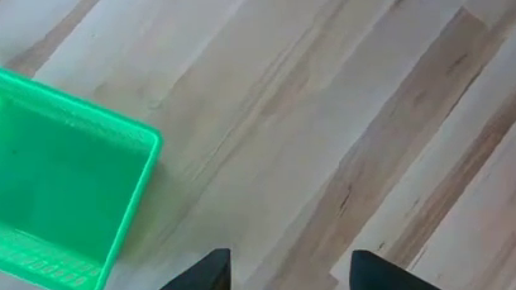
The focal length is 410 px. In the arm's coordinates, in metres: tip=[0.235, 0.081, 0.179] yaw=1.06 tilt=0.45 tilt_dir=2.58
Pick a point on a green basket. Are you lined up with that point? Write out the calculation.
Green basket: at (13, 175)
Going straight down, the gripper lands at: (269, 251)
Offset right in the image: about -0.191 m
Offset up in the image: about 0.056 m
Image right, in the arm's axes = (cos(yaw), sin(yaw)) = (cos(1.06), sin(1.06)) = (0.489, 0.872)
Image up, in the arm's axes = (-sin(yaw), cos(yaw)) = (-0.872, 0.489)
Move = offset right * image right + offset up * image up = -0.191 * (0.489, 0.872) + 0.056 * (-0.872, 0.489) = (-0.142, -0.139) m
New position = tip + move = (0.235, 0.081) + (-0.142, -0.139) = (0.093, -0.058) m
Length of the move = sqrt((-0.142)^2 + (-0.139)^2) = 0.199 m
Lined up (within 0.02 m)? 0.199 >= 0.02, so no
